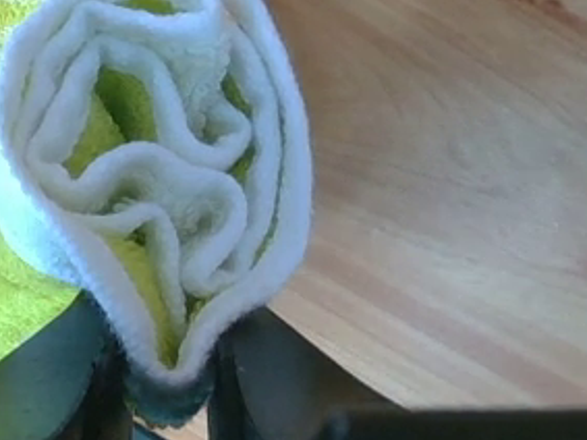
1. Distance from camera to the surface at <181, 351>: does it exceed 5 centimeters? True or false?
true
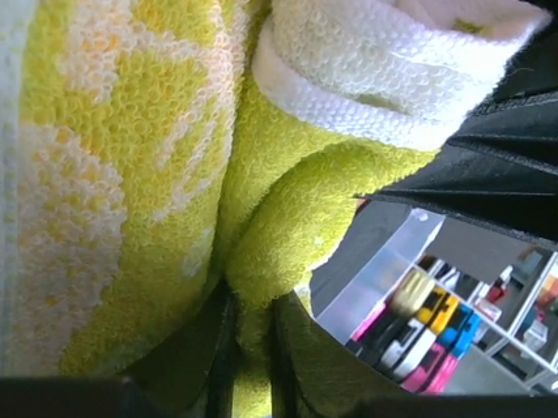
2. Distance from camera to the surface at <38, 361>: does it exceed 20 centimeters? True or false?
false
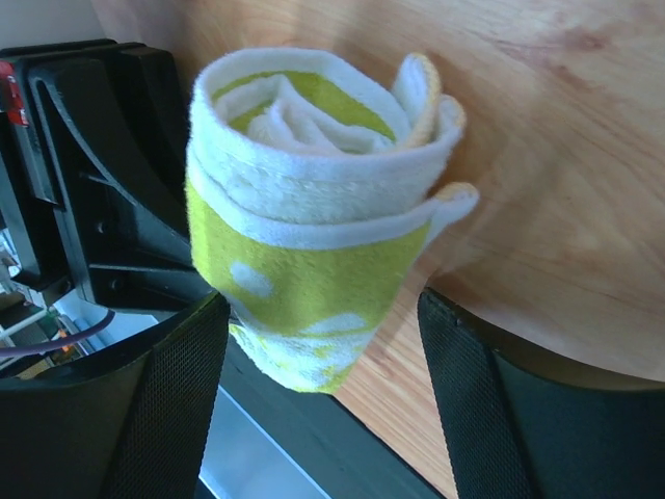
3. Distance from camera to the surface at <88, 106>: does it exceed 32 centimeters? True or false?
false
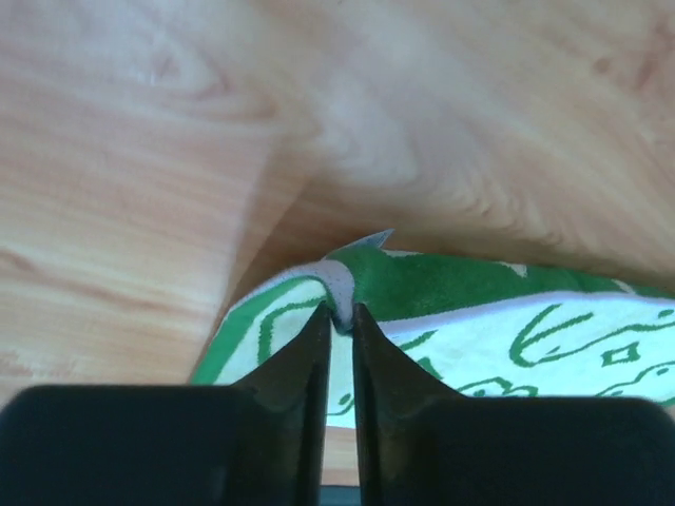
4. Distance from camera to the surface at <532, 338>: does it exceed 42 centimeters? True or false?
false
